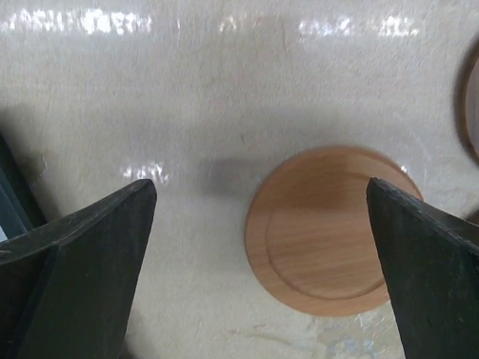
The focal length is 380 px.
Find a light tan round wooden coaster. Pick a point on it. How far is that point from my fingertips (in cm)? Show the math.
Where the fingertips would meet: at (260, 188), depth: about 14.9 cm
Light tan round wooden coaster: at (309, 242), depth: about 18.6 cm
Forward = object depth - fingertip depth = 18.6 - 14.9 = 3.7 cm
Right of the fingertips: about 2.4 cm
Down from the fingertips: about 3.1 cm
Distance = sqrt(forward^2 + right^2 + down^2) = sqrt(3.7^2 + 2.4^2 + 3.1^2) = 5.4 cm
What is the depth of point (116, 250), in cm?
11.0
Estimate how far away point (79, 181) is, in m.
0.18
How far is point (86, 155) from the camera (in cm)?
18.0
